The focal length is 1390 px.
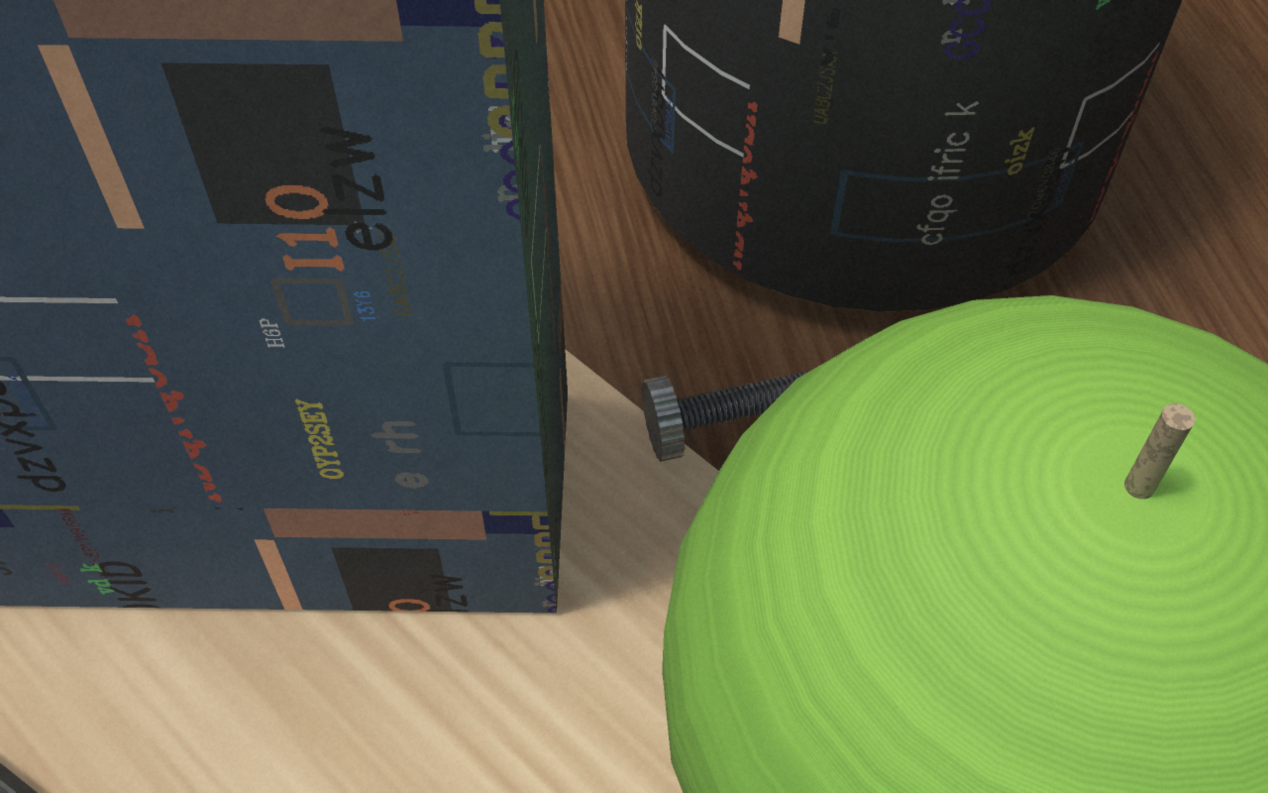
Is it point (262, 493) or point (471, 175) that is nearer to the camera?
point (471, 175)

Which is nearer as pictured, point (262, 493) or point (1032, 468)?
point (1032, 468)

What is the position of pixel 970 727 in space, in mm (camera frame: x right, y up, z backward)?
(27, -26, -111)

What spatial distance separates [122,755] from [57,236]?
7.9cm

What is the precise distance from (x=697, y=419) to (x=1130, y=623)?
9.6 cm

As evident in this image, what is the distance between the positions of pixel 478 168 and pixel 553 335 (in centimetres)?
5.5

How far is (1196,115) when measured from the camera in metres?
0.248

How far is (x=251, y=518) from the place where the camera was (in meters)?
0.169

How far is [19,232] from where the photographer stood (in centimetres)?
12.8

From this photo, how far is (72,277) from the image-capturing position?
0.133m

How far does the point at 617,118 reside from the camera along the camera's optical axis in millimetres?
247

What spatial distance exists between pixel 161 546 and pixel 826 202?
10.0 cm

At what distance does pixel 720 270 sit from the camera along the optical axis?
226 mm

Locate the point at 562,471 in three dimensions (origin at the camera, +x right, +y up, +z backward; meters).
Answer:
(-0.010, -0.011, -0.197)

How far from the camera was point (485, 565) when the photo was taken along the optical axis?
0.178m

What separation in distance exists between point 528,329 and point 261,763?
2.96 inches

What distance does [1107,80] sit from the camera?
0.186 m

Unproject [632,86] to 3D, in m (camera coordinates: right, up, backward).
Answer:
(0.000, 0.049, -0.218)

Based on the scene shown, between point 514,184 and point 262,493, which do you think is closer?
point 514,184

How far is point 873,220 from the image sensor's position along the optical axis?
198 mm

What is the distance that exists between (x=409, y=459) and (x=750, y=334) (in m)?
0.077
